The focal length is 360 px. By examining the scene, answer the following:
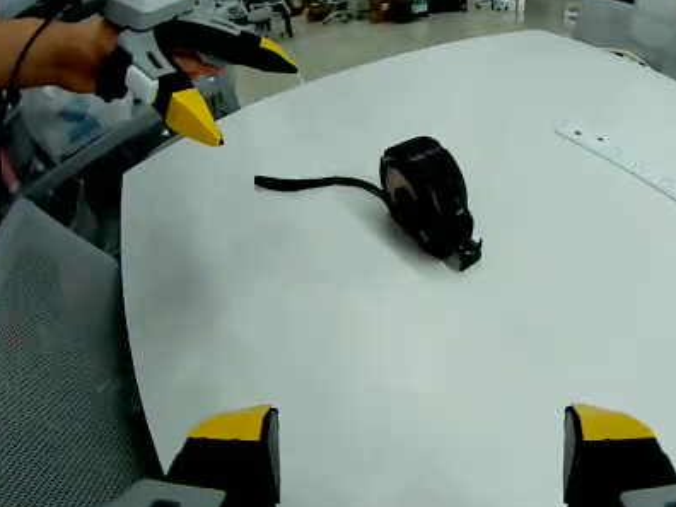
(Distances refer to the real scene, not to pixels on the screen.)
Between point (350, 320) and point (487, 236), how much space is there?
0.484ft

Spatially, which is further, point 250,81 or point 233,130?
point 250,81

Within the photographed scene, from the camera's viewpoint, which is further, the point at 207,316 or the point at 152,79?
the point at 207,316

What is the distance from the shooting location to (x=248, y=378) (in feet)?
0.87

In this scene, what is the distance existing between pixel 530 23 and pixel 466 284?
502.3 centimetres

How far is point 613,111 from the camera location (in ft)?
1.46

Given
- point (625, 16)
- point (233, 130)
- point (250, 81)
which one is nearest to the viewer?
point (233, 130)

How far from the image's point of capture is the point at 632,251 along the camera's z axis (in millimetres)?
260

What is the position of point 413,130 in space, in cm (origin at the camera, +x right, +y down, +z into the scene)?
(9.9, -16.9, 46.7)

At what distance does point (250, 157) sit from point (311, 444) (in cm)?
39.3

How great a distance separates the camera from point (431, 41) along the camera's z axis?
316.4 centimetres

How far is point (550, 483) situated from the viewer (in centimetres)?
16.2

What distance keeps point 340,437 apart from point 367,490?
0.04 metres

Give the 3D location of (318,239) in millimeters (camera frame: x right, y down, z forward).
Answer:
(-19, -13, 352)

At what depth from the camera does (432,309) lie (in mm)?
273

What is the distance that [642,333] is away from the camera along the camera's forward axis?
0.676 ft

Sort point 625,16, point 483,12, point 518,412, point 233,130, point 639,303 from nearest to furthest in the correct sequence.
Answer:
point 518,412 < point 639,303 < point 233,130 < point 625,16 < point 483,12

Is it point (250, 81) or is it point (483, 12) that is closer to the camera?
point (250, 81)

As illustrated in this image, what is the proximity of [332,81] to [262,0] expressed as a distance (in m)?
5.30

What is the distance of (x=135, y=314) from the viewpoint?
0.33 metres

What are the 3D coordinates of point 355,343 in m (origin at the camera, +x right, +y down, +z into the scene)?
(0.012, 0.068, 0.266)

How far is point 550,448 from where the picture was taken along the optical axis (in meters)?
0.18

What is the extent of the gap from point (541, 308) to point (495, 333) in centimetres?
4.6
